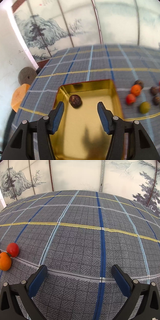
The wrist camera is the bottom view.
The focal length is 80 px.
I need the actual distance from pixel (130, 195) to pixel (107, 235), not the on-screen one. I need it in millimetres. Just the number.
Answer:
673
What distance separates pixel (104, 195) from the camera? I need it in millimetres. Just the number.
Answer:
330
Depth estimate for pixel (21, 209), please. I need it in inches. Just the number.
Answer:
10.5
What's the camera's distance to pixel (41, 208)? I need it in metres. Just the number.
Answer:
0.240
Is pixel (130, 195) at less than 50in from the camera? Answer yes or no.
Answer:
yes
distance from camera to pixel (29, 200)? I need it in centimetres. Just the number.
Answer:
34.0
